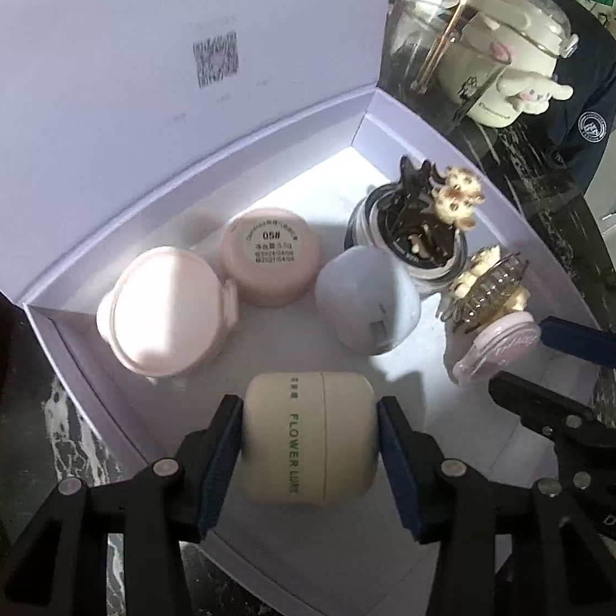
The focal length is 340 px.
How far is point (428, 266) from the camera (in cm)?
15.2
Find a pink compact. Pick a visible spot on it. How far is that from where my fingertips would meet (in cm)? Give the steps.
Where the fingertips would meet: at (311, 401), depth ≈ 13.1 cm
Pink compact: at (271, 252), depth ≈ 15.0 cm
Forward = object depth - fingertip depth = 15.0 - 13.1 = 1.9 cm
Right of the fingertips ≈ -1.8 cm
Down from the fingertips ≈ -6.3 cm
Distance = sqrt(forward^2 + right^2 + down^2) = sqrt(1.9^2 + (-1.8)^2 + (-6.3)^2) = 6.8 cm
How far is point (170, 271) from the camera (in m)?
0.136
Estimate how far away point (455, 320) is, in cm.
16.3
